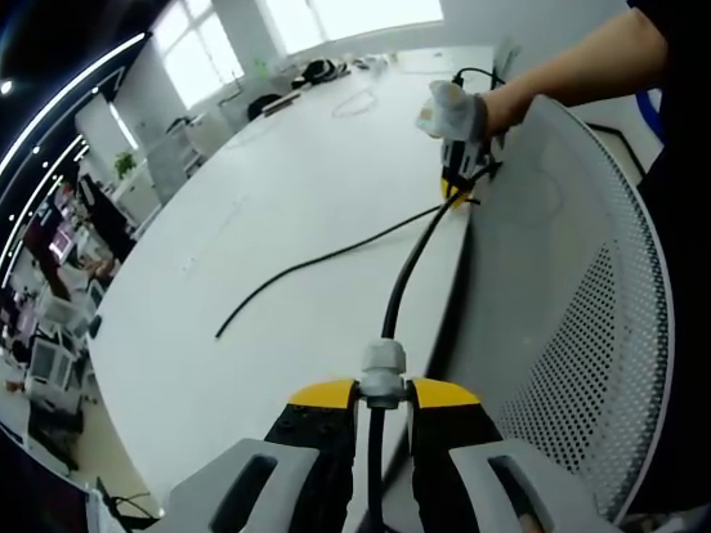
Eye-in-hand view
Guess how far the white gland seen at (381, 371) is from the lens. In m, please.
I'd say 0.109 m.
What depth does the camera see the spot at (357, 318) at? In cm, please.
The camera is 36.7 cm from the spot at (357, 318).
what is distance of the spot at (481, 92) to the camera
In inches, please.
I'd say 27.2 in.
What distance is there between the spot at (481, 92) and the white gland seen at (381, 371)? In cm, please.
Around 93.5 cm, point to point.
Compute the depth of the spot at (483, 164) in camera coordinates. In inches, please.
Somewhere near 13.1 in.
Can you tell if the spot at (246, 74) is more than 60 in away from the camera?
Yep.
